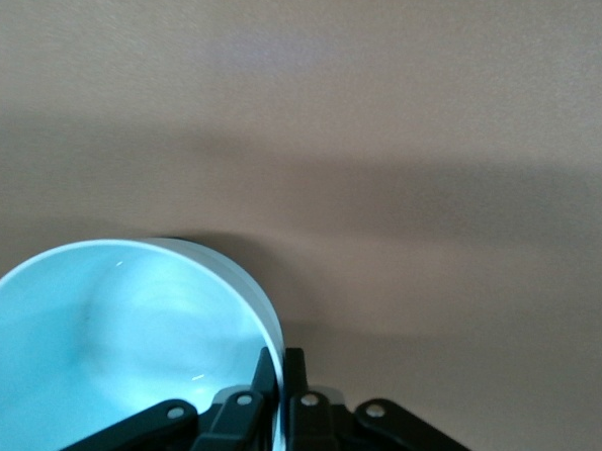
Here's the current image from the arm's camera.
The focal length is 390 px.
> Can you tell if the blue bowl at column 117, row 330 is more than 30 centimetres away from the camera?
No.
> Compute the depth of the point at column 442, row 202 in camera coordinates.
About 15 centimetres.
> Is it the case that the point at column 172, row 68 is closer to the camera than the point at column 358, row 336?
Yes.
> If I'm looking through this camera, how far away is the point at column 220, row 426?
About 10 centimetres.
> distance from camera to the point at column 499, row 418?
About 18 centimetres.
